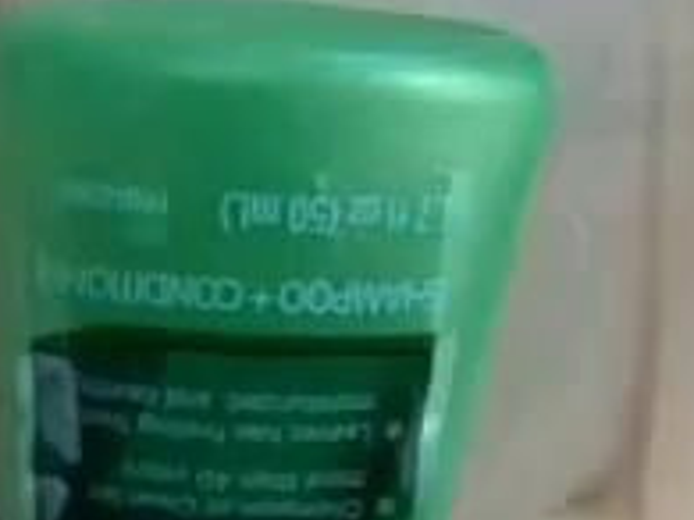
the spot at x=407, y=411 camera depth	73 millimeters
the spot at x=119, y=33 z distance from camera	64 millimeters
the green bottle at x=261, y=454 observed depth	69 millimeters
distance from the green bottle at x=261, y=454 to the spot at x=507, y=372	38 millimeters
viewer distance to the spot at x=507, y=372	103 millimeters
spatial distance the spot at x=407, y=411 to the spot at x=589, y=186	34 millimeters
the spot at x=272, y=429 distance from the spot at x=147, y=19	25 millimeters
